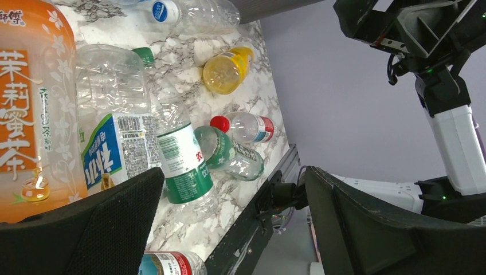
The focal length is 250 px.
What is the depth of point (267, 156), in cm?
68.7
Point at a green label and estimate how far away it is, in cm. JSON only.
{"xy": [188, 185], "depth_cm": 30.7}
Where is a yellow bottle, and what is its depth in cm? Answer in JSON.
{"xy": [227, 68], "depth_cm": 43.4}
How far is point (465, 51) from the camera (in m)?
0.380
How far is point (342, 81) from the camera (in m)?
0.792
